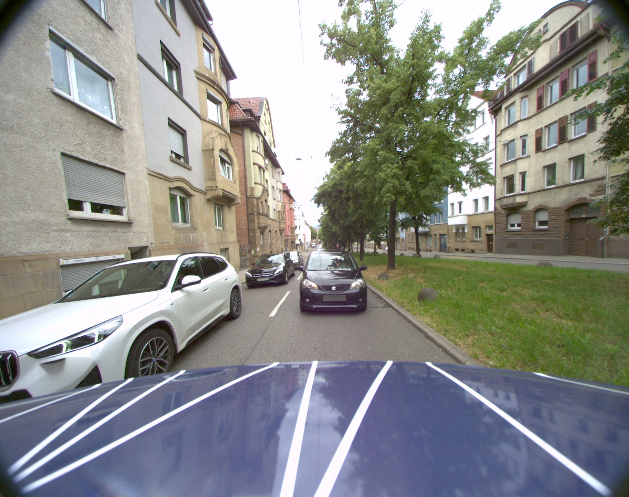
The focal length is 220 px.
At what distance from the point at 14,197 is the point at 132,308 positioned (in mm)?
5085

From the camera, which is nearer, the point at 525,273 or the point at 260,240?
the point at 525,273

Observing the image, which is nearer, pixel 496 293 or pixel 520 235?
pixel 496 293

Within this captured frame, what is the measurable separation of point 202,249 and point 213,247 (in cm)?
126

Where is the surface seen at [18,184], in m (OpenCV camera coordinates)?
(-6.60, -1.48, 4.90)

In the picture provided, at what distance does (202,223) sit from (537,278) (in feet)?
48.0

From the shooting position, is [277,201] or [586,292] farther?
[277,201]

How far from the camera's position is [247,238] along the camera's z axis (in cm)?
2253

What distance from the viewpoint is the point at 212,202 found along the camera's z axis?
45.4 ft

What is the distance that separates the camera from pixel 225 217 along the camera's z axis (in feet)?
51.4

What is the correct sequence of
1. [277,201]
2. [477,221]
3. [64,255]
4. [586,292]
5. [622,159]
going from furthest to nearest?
[277,201]
[477,221]
[64,255]
[586,292]
[622,159]

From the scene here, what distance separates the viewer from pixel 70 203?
5974 mm

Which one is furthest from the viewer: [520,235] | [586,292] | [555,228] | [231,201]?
[520,235]

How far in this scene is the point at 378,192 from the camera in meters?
7.73

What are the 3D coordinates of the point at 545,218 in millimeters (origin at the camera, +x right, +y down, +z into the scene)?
(19018, -2700, 18256)

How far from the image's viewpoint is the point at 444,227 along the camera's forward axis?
3276cm

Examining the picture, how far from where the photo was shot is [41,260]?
5235mm

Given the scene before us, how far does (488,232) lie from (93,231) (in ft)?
102

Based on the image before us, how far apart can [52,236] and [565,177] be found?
27763 mm

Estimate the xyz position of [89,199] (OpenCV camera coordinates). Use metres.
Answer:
(-6.65, -1.52, 6.51)

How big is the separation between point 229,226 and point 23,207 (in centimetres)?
1119

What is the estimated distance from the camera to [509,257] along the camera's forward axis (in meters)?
19.3

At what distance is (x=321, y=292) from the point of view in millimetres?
5142
